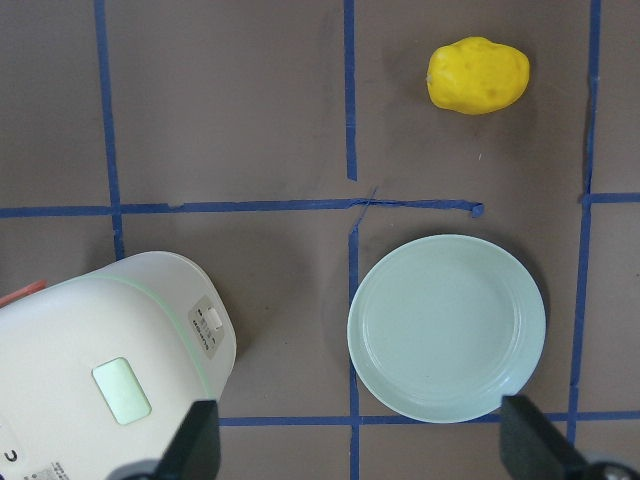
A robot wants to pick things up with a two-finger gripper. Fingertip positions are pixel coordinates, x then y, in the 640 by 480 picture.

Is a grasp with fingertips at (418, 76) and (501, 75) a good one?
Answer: No

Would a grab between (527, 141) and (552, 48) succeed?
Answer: No

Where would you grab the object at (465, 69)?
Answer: [[461, 125], [485, 31]]

